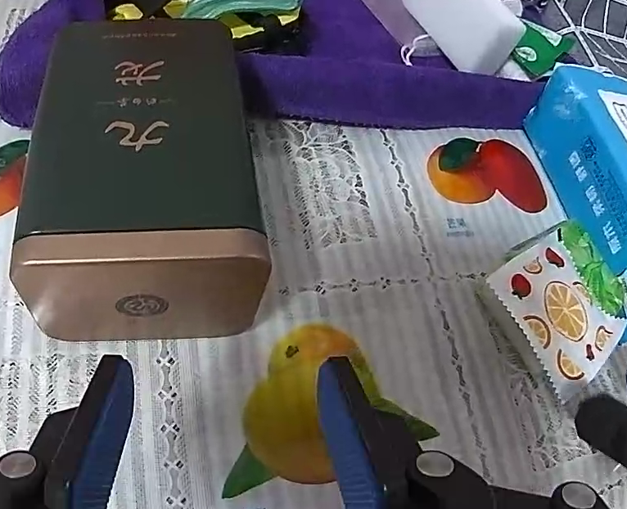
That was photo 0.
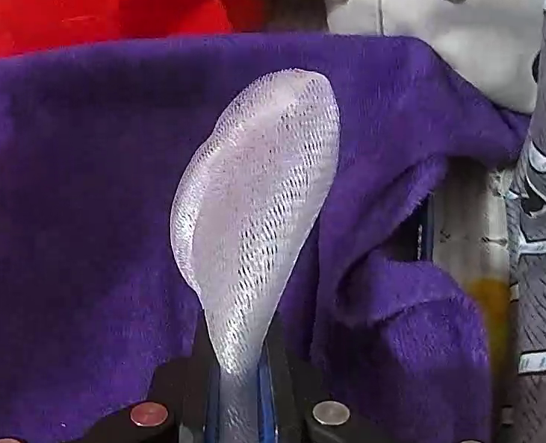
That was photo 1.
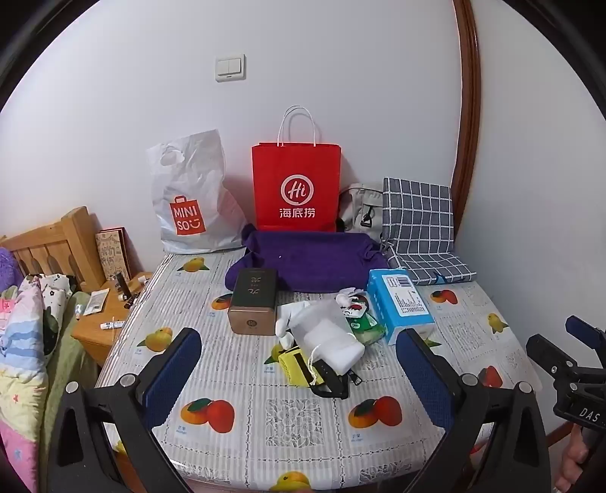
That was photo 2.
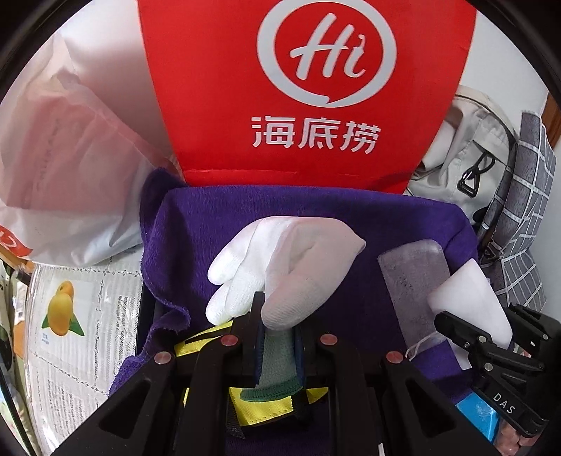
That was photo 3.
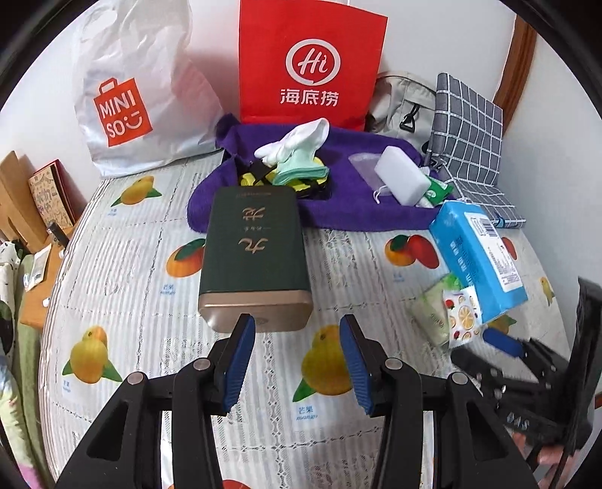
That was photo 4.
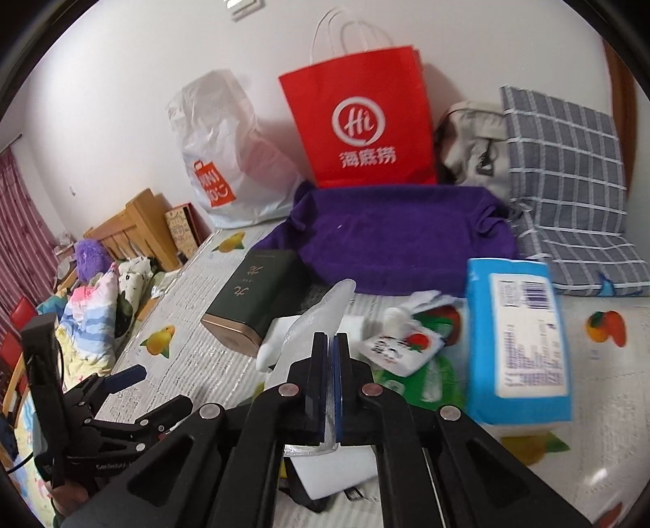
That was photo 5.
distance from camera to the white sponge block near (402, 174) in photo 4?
27.5 cm

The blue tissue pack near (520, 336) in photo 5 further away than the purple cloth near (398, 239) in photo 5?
no

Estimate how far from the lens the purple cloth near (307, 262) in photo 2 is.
58.9 cm

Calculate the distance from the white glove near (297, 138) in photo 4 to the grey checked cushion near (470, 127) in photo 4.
36.7 cm

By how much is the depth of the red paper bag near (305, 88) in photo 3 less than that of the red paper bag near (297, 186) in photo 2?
47.6 cm

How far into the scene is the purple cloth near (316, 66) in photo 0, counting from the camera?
23.6 cm

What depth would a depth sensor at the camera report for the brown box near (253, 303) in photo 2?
38.1 cm

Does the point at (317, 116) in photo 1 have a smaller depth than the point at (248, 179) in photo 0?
yes

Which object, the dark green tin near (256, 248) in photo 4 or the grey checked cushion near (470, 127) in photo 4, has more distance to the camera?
the grey checked cushion

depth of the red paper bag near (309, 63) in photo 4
25.8 cm

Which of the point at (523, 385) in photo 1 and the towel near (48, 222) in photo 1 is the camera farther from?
the towel near (48, 222) in photo 1

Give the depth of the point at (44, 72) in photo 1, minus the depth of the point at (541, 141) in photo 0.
-8.0 cm

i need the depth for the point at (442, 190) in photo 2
59.6 cm

